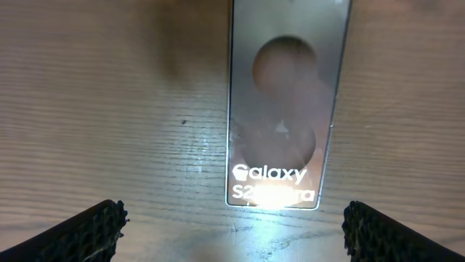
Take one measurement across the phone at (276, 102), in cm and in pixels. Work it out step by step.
Real size ~ 7.9 cm
Endpoints: (229, 100), (333, 105)
Size in the image = sqrt((333 - 229)**2 + (105 - 100)**2) = 104 px
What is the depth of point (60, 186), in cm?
20.2
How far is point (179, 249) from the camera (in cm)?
22.2
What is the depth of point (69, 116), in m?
0.184
